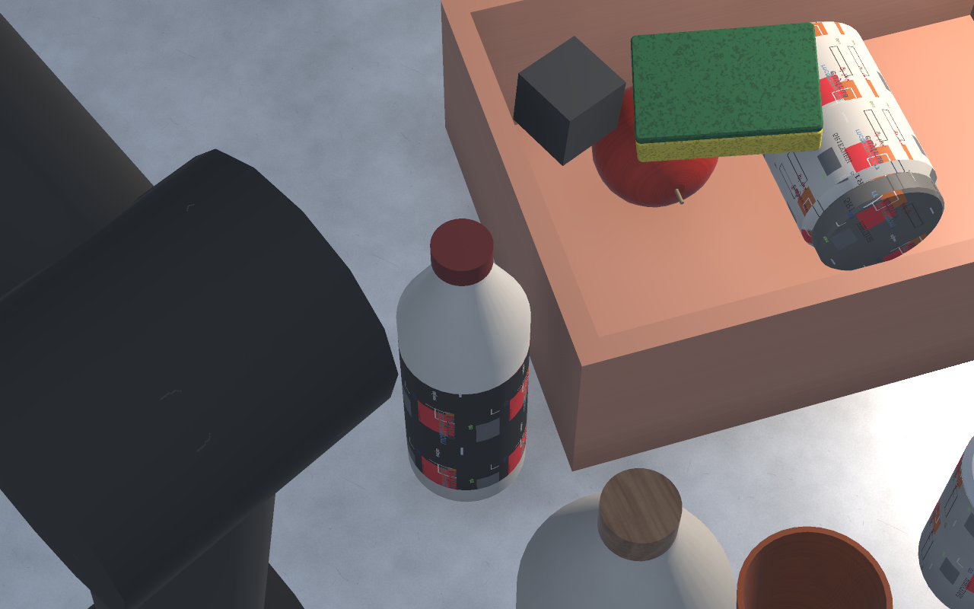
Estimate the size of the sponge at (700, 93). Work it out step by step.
Actual span ~ 10.5 cm
Endpoints: (633, 99), (819, 85)
Span in pixels = sqrt((819 - 633)**2 + (99 - 85)**2) = 187 px
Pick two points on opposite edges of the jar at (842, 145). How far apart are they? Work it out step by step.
Actual span ~ 8.4 cm
Endpoints: (776, 182), (903, 112)
Span in pixels = sqrt((903 - 776)**2 + (182 - 112)**2) = 145 px
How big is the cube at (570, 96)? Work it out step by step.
Actual span ~ 6.0 cm
Endpoints: (533, 137), (603, 62)
Span in pixels = sqrt((603 - 533)**2 + (137 - 62)**2) = 103 px
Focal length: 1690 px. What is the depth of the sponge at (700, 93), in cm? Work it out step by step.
Distance from the camera = focal length * actual span / span in pixels = 1690 * 10.5 / 187 = 94.9 cm
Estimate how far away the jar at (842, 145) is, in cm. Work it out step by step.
Distance from the camera = focal length * actual span / span in pixels = 1690 * 8.4 / 145 = 97.9 cm
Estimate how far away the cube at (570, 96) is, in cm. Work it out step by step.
Distance from the camera = focal length * actual span / span in pixels = 1690 * 6.0 / 103 = 98.4 cm
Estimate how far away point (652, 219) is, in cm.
105.4
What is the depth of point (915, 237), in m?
1.01
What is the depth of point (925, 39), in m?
1.13
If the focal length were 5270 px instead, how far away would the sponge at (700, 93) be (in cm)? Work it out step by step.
Distance from the camera = focal length * actual span / span in pixels = 5270 * 10.5 / 187 = 295.9 cm
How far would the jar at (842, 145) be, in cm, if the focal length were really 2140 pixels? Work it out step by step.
Distance from the camera = focal length * actual span / span in pixels = 2140 * 8.4 / 145 = 124.0 cm
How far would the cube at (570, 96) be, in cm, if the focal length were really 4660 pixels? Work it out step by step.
Distance from the camera = focal length * actual span / span in pixels = 4660 * 6.0 / 103 = 271.5 cm
